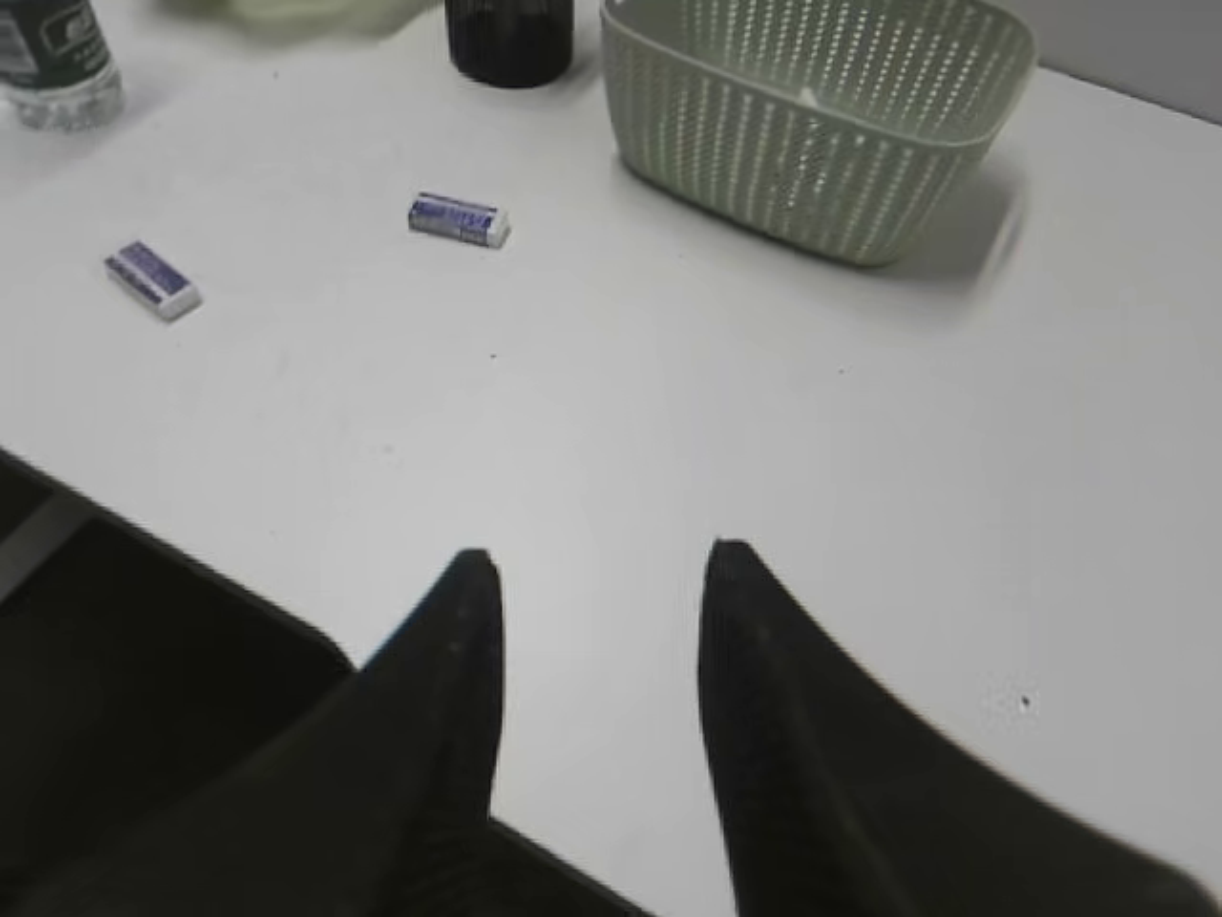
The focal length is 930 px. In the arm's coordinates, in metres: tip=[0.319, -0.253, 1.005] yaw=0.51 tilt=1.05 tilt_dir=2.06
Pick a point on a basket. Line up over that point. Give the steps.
Basket: at (821, 123)
Going straight down, the gripper lands at: (572, 912)
Error right in the image: about 0.110 m
Error up in the image: about 0.307 m
Image right, in the arm's axes = (cos(yaw), sin(yaw)) = (cos(0.51), sin(0.51)) = (0.873, 0.488)
Image up, in the arm's axes = (-sin(yaw), cos(yaw)) = (-0.488, 0.873)
Move = error right * image right + error up * image up = 0.110 * (0.873, 0.488) + 0.307 * (-0.488, 0.873) = (-0.054, 0.322) m
Goal = tip + move = (0.319, -0.253) + (-0.054, 0.322) = (0.265, 0.069) m
Distance to move = sqrt((-0.054)^2 + 0.322^2) = 0.326 m
Lined up already (within 0.02 m)? 0.326 >= 0.02, so no
